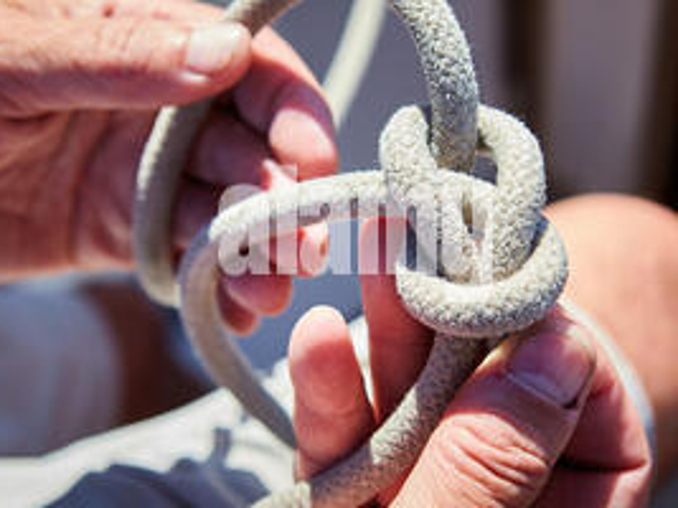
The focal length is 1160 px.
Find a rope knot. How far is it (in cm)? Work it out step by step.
Pixel: (473, 229)
Opposite edges: (422, 110), (506, 334)
Apparent size = sqrt((506 - 422)^2 + (334 - 110)^2) = 239 px
Real size: about 5.6 cm
Depth = focal length * real size / apparent size = 1160 * 5.6 / 239 = 27.2 cm
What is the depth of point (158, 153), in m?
0.369
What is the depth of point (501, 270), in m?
0.271
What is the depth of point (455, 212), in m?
0.274
